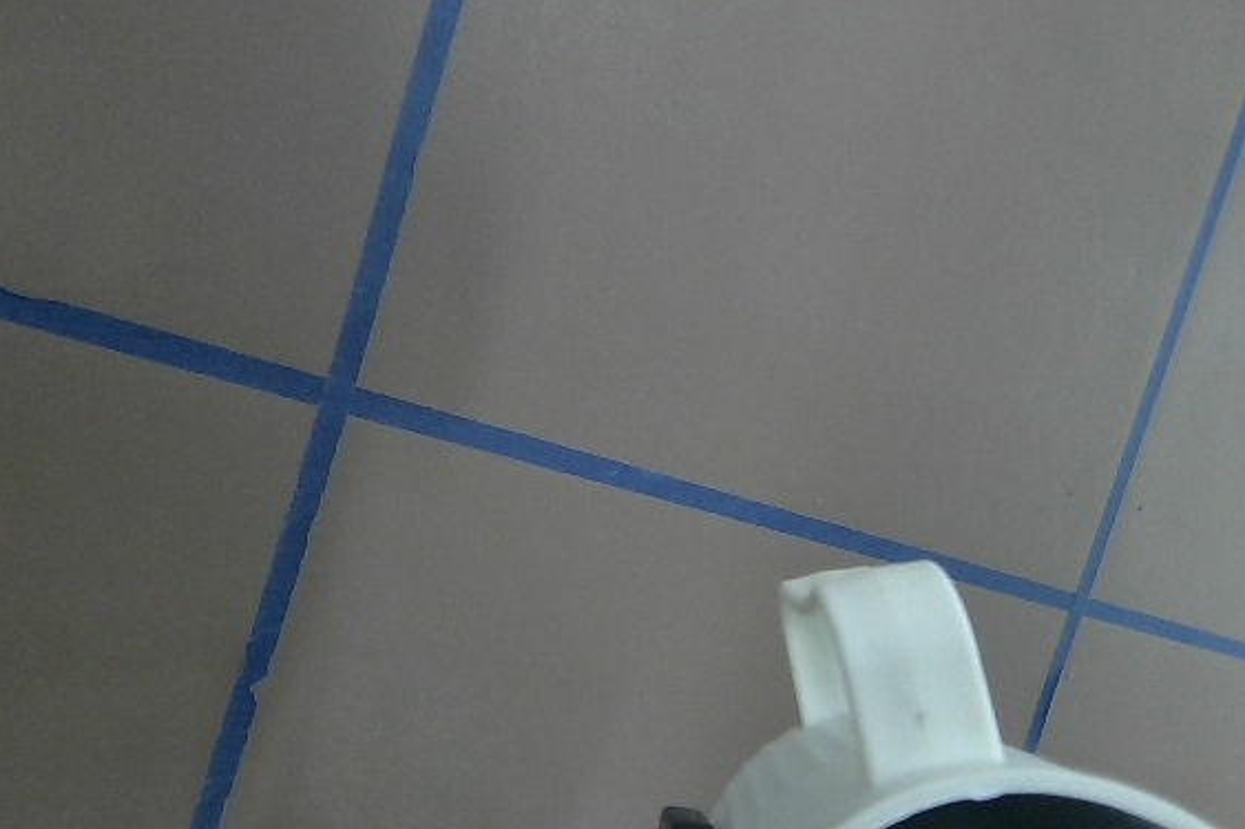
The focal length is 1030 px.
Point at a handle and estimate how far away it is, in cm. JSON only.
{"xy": [883, 651], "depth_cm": 17.9}
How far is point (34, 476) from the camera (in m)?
0.307
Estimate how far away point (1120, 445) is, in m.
0.522
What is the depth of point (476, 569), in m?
0.377
